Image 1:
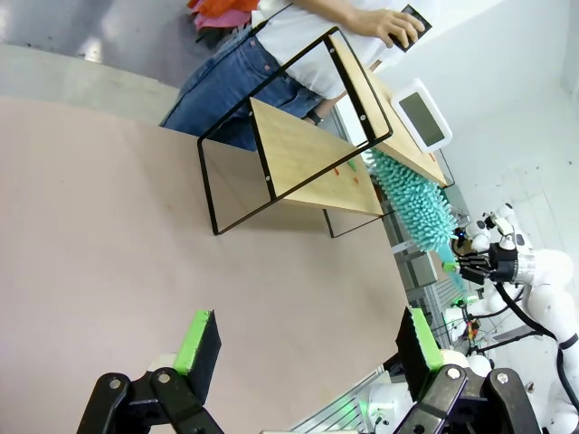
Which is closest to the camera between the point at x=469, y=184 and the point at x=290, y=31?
the point at x=290, y=31
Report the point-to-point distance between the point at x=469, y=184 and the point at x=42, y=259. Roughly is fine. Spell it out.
four hundred two centimetres
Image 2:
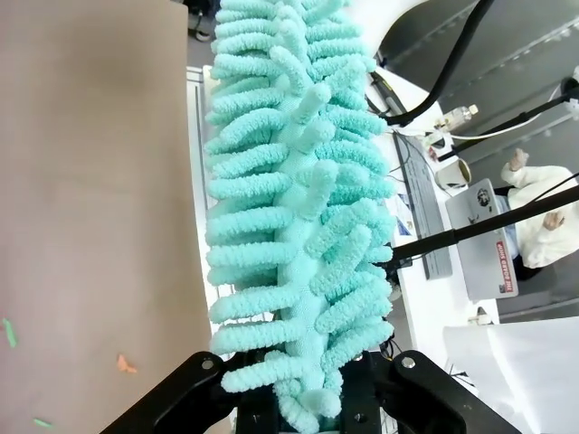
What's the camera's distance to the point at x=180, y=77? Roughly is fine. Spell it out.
fifty-five centimetres
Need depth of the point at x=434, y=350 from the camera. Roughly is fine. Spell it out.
seventy-three centimetres
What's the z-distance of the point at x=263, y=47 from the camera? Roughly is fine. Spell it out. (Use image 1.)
sixty-eight centimetres
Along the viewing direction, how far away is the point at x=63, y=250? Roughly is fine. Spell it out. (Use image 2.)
thirty-five centimetres
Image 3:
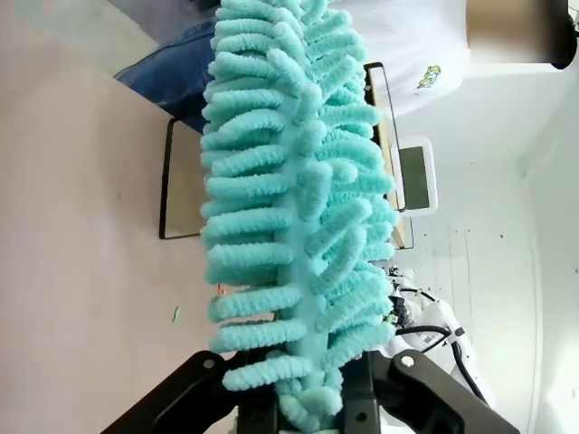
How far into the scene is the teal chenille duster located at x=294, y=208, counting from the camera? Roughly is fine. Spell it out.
ten centimetres
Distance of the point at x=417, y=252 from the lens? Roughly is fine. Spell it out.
three hundred eighty-two centimetres
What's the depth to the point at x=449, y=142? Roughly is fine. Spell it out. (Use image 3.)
three hundred forty-four centimetres
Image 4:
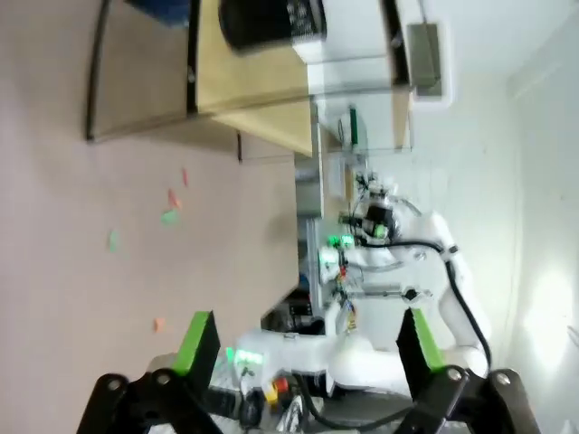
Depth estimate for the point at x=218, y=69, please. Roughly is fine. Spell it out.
twenty-nine centimetres
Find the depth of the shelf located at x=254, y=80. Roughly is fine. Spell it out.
thirty-eight centimetres
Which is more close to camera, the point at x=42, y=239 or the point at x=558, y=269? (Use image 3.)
the point at x=42, y=239
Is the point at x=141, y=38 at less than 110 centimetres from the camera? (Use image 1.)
no
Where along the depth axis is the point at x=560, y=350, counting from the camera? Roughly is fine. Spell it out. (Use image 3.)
two hundred seventy-two centimetres
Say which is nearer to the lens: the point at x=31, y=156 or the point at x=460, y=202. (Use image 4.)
the point at x=31, y=156
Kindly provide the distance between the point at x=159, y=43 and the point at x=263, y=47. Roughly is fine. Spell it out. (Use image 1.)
one hundred eighty-two centimetres
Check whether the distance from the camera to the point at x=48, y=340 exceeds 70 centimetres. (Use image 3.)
no
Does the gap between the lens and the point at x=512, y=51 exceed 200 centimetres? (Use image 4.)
yes
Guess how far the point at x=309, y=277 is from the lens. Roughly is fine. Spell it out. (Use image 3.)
nine centimetres
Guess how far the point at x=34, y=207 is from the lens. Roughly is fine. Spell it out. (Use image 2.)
thirty-four centimetres
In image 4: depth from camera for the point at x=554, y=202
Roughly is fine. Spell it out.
two hundred seventy-four centimetres
